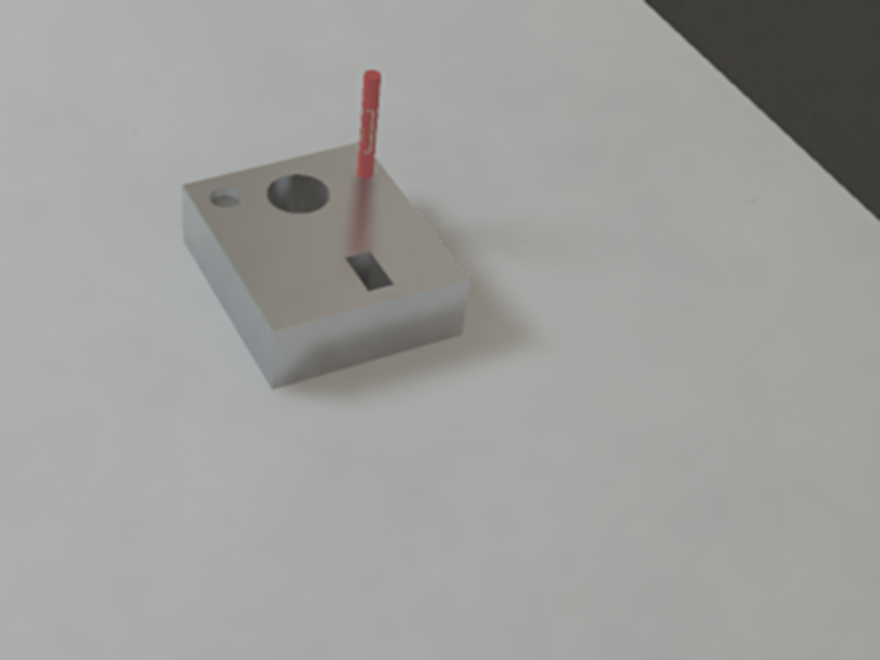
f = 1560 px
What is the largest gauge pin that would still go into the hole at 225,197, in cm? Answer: 1.2 cm
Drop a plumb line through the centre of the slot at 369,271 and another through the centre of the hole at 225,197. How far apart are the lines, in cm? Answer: 6.7 cm
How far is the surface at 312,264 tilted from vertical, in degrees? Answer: 90 degrees
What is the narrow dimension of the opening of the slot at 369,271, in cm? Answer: 1.0 cm
